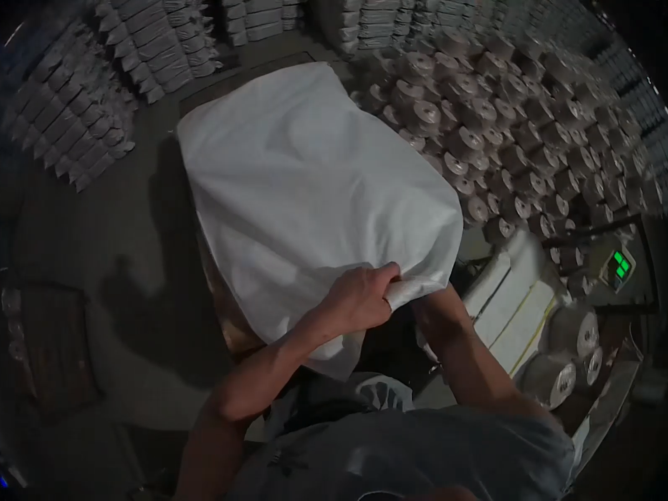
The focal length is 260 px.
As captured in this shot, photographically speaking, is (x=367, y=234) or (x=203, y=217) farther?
(x=203, y=217)

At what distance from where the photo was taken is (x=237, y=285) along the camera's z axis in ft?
1.816

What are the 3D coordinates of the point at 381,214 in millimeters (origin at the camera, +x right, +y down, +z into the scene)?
(85, -64, 452)

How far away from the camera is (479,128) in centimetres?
128.3

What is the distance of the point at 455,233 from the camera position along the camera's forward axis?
1.493 ft

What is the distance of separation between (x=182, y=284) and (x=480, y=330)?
6.304 ft

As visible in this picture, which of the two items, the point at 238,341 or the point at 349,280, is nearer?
the point at 349,280

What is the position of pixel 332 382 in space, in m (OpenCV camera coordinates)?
(-0.002, 0.310, 0.549)

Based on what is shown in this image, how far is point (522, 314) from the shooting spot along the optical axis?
0.708 m

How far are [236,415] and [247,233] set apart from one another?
37.5 cm

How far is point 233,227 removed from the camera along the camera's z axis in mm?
571

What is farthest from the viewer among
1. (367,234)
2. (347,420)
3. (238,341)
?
(238,341)

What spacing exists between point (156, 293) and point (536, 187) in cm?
276.7

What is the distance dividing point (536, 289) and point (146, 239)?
91.85 inches

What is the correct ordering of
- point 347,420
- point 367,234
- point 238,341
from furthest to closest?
point 238,341 > point 367,234 > point 347,420

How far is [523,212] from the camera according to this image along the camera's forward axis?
4.660ft

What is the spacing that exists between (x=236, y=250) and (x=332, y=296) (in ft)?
0.985

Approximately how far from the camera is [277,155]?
0.549 meters

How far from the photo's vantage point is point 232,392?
301mm

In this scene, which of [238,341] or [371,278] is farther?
[238,341]

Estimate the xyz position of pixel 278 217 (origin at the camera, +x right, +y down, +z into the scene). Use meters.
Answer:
(-0.113, -0.068, 0.518)

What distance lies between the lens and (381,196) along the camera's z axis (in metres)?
0.457

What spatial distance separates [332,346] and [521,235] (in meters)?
0.795
